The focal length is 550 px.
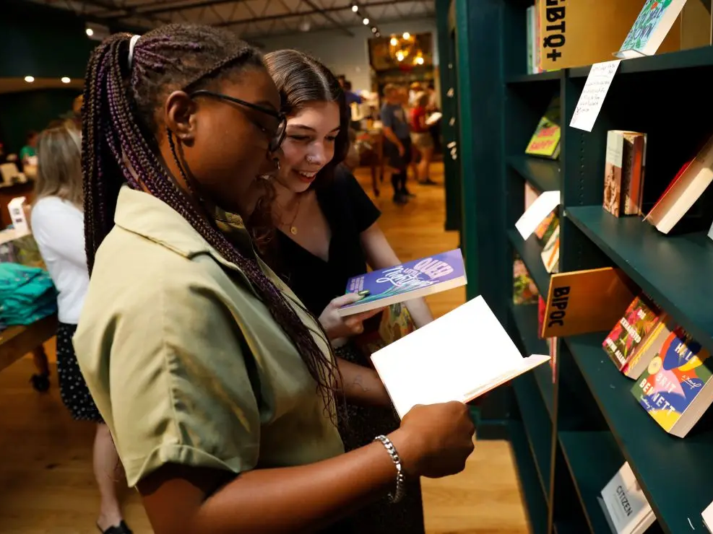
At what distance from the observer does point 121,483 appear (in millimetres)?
2701

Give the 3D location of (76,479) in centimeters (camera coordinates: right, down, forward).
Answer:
(-142, 108, 278)

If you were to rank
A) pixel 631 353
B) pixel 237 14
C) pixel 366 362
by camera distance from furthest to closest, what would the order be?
pixel 237 14 → pixel 366 362 → pixel 631 353

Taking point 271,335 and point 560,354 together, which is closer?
point 271,335

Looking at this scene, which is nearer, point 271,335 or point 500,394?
point 271,335

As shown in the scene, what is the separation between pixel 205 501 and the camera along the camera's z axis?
0.70m

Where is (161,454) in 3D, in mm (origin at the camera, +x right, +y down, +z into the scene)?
(-234, 225, 654)

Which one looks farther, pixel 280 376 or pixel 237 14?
pixel 237 14

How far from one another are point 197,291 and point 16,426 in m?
3.32

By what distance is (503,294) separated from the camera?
2598 mm

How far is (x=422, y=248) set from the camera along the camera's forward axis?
5979 mm

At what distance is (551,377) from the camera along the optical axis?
6.43ft

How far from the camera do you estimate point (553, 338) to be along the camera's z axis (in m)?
1.86

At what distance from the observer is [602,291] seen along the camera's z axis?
4.41 feet

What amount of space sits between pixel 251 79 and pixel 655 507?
95 cm

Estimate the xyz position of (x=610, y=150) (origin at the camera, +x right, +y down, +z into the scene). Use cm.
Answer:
(60, -28, 131)

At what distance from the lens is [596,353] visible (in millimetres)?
1401

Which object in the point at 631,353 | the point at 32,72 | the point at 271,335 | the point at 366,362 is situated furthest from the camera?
the point at 32,72

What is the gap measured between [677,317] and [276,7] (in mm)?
15453

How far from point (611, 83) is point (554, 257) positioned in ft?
2.54

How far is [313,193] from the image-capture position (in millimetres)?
1650

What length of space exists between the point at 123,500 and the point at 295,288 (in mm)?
1775

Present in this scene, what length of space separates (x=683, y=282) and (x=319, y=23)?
661 inches
